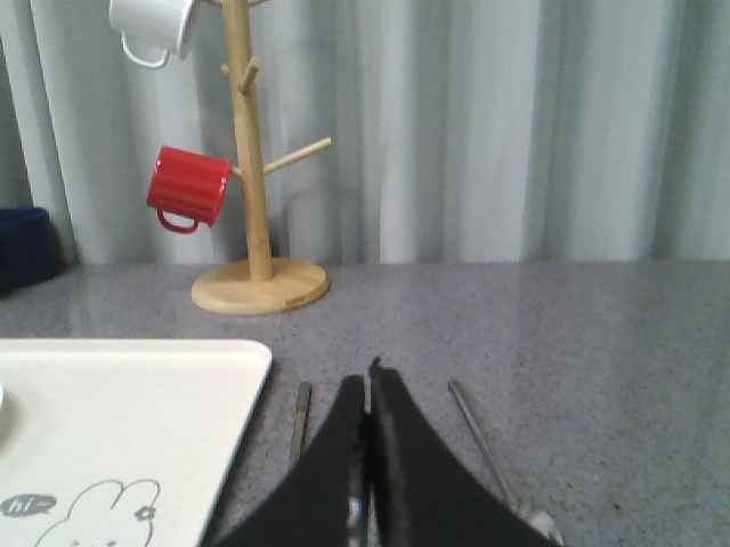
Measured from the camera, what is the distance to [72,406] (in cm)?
41.9

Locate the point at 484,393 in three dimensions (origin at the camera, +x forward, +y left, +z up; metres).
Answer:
(0.426, -0.093, -0.101)

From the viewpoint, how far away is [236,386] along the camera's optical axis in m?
0.438

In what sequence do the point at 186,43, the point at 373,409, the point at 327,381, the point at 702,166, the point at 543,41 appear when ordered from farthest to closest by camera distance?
the point at 702,166 → the point at 543,41 → the point at 186,43 → the point at 327,381 → the point at 373,409

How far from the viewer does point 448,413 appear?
0.405 m

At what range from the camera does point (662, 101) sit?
0.628 metres

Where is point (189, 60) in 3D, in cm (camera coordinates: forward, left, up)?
(62.6, 19.0, 22.1)

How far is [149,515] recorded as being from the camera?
0.316 meters

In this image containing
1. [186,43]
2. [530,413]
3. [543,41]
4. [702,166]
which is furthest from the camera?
[702,166]

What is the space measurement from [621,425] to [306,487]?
0.374 meters

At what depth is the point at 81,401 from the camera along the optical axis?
42.4 centimetres

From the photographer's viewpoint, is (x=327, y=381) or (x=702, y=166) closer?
(x=327, y=381)

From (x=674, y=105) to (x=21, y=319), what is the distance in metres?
0.734

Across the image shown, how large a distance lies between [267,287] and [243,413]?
21.5cm

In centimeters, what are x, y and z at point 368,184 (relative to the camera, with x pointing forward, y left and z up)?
(68.0, -0.9, 9.3)

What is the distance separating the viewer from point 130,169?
0.699m

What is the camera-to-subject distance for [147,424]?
395 mm

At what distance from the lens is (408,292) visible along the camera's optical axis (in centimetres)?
61.4

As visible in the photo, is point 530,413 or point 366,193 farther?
point 366,193

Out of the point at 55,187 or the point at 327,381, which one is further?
the point at 55,187

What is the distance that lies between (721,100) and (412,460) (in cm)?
70.7

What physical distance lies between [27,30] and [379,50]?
15.69 inches

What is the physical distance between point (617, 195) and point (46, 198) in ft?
2.283
